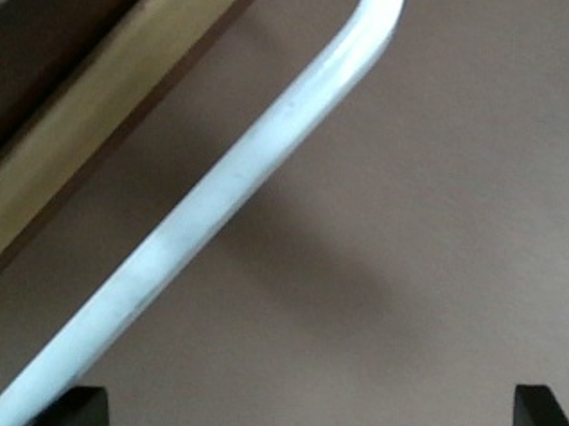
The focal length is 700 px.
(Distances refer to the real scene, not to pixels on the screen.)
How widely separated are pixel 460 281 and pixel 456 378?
36 mm

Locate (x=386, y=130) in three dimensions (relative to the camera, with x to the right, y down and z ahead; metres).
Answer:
(0.040, -0.032, 0.264)

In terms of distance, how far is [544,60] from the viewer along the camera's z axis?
25.3 centimetres

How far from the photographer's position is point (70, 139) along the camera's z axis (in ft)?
0.471

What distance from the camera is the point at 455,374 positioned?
26.1 centimetres

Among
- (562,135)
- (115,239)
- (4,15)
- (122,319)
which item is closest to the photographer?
(4,15)

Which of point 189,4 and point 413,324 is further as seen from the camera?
point 413,324

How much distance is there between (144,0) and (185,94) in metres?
0.144

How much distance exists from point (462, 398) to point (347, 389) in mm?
43

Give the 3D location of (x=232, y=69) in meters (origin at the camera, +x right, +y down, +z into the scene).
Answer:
(-0.020, -0.057, 0.274)

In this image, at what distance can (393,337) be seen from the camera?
0.869ft

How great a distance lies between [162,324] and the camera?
0.920ft

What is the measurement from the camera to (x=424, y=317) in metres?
0.263

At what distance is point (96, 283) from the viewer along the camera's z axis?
0.284 meters

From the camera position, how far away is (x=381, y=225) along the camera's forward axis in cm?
26.5

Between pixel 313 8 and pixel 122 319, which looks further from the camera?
pixel 313 8

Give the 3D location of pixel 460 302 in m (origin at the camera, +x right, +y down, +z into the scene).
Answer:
(0.067, 0.034, 0.261)

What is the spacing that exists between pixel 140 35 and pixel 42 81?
0.021 meters

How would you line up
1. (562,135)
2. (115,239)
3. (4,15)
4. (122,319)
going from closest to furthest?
(4,15)
(122,319)
(562,135)
(115,239)

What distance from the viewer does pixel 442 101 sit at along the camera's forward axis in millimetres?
260

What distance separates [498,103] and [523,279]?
0.220 feet

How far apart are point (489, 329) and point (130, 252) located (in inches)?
5.58

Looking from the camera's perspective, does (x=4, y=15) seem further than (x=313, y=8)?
No
